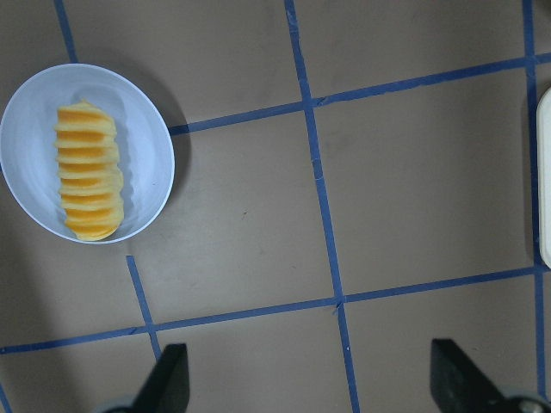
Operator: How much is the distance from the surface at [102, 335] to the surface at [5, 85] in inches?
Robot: approximately 12.8 inches
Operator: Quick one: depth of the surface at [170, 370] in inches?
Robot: approximately 4.9 inches
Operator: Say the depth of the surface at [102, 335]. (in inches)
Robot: approximately 20.7 inches
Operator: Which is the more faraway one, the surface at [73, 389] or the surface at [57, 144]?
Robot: the surface at [73, 389]
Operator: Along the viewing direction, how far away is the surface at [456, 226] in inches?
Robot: approximately 18.4 inches
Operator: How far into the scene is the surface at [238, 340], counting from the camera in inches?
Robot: approximately 20.4 inches
